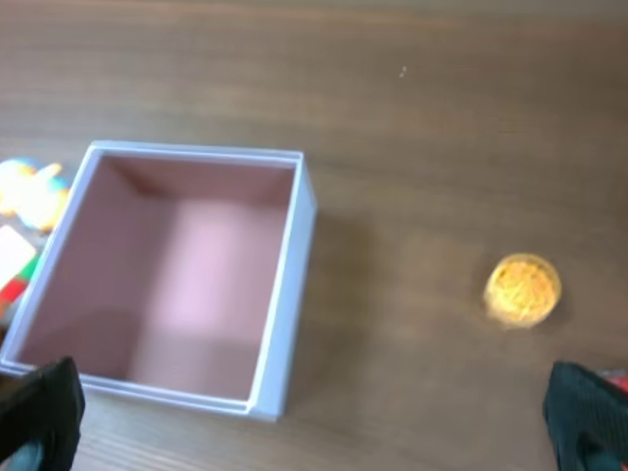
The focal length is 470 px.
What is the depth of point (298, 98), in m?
0.52
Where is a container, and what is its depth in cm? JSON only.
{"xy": [163, 296], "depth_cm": 42.9}
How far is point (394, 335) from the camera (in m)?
0.39
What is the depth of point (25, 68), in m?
0.60
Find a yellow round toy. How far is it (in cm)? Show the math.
Pixel: (521, 288)
Endpoints: (504, 322), (542, 259)
Apparent size = √((542 - 504)² + (322 - 259)²) = 74 px
Physical size ≈ 6.0 cm
Depth = focal length × physical size / apparent size = 470 × 6.0 / 74 = 38.1 cm
